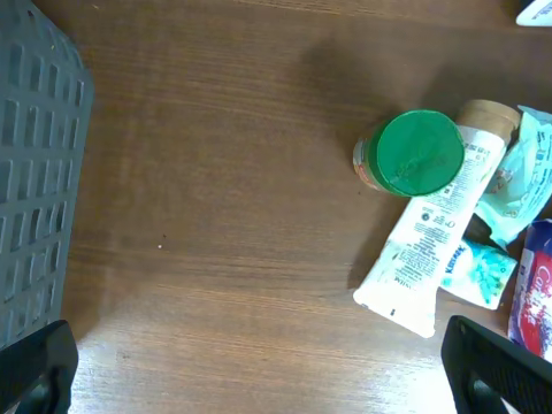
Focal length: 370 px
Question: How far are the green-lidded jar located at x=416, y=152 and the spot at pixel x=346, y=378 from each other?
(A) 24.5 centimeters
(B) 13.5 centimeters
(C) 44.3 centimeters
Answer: A

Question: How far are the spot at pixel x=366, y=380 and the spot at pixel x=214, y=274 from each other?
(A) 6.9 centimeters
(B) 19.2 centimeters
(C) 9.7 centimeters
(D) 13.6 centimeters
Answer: B

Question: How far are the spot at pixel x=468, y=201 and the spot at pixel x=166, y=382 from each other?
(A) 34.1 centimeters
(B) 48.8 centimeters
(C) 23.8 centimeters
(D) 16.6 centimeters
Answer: A

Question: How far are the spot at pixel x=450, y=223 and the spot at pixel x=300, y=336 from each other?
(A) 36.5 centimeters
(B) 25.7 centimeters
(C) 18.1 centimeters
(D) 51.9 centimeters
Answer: C

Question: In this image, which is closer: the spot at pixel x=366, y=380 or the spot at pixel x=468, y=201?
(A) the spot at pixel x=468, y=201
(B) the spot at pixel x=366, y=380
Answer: A

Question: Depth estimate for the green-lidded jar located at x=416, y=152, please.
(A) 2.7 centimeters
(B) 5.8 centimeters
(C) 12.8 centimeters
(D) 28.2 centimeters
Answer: D

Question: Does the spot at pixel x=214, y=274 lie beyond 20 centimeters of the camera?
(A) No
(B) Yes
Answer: B

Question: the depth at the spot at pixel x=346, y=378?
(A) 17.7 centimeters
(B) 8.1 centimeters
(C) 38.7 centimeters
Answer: C

